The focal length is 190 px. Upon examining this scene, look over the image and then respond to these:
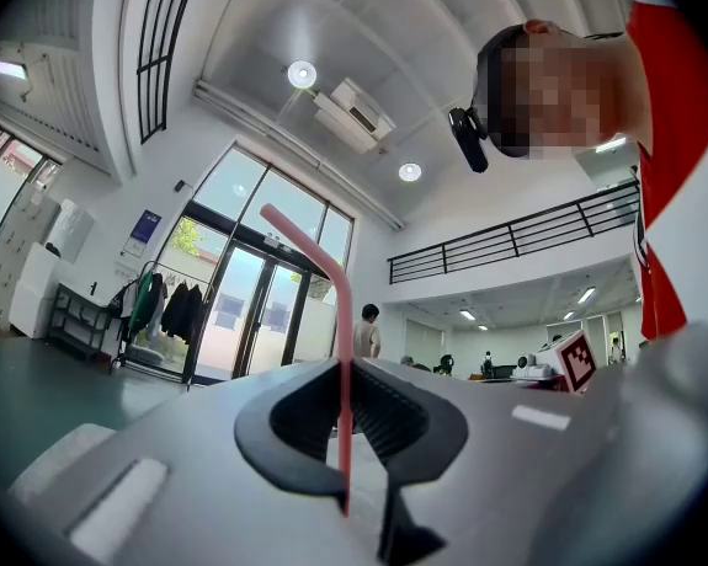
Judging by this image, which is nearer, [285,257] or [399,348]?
[285,257]

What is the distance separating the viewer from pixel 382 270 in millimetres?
5132

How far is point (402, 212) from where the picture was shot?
5.643 m

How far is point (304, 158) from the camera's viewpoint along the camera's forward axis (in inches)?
138.92

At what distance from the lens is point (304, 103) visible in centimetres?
308.8

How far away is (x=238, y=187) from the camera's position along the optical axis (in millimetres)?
2943

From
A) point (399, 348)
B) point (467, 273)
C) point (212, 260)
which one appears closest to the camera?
point (212, 260)

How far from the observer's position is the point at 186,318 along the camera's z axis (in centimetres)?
182.5

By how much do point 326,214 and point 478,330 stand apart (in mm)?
7091

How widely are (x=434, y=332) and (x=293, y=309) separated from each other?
19.075ft

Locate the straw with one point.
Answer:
(345, 326)

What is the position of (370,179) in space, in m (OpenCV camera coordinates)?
(0.521, -3.216, 5.216)

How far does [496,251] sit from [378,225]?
10.513 feet

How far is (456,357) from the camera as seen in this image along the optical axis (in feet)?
22.725

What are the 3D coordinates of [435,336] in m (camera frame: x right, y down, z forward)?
(3.250, 2.174, 7.065)

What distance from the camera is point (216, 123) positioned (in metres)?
2.315

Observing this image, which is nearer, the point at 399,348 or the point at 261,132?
the point at 261,132

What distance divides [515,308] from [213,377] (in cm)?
718.2
